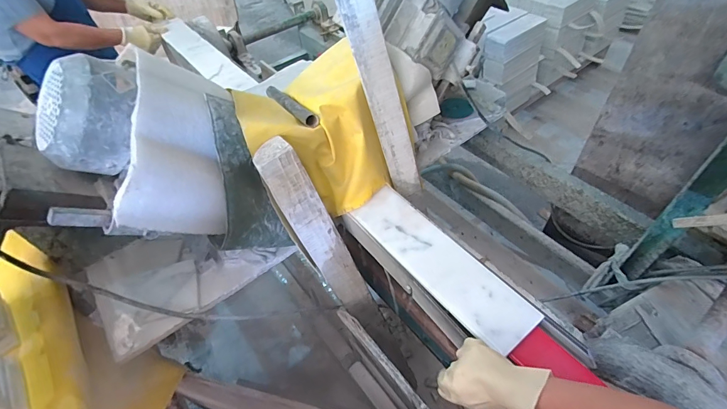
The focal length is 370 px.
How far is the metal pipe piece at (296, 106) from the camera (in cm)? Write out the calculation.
Opposite edges: (267, 88), (317, 125)
Physical span ≈ 12.9 cm
Span in the image = √((317 − 267)² + (125 − 88)²) = 62 px
Depth = focal length × physical span / span in the image = 370 × 12.9 / 62 = 77.0 cm
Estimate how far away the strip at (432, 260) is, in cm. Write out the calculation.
Opposite edges: (364, 204), (524, 338)
Physical span ≈ 36.3 cm
Span in the image = √((524 − 364)² + (338 − 204)²) = 209 px
Depth = focal length × physical span / span in the image = 370 × 36.3 / 209 = 64.3 cm
